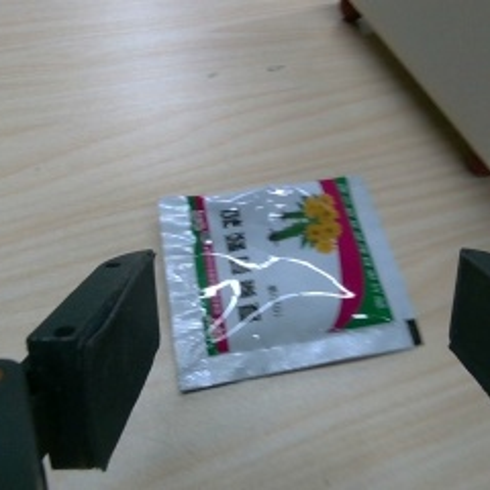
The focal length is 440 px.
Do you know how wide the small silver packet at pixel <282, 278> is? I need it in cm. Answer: roughly 8.3 cm
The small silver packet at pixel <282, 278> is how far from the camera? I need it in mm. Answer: It's roughly 155 mm from the lens.
